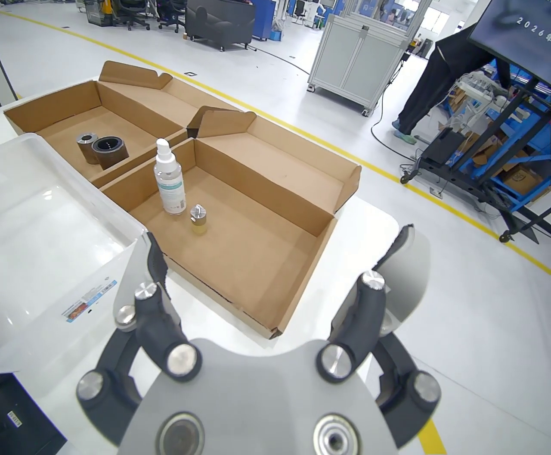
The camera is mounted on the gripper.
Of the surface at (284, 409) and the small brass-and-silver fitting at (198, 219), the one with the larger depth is the small brass-and-silver fitting at (198, 219).
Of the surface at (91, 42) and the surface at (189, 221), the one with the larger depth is the surface at (91, 42).
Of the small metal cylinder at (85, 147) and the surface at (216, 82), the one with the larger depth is the surface at (216, 82).
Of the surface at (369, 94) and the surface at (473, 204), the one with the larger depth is the surface at (369, 94).
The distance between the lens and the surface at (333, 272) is 14.7 inches.
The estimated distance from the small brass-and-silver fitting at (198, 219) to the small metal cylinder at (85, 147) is 10.9 inches.
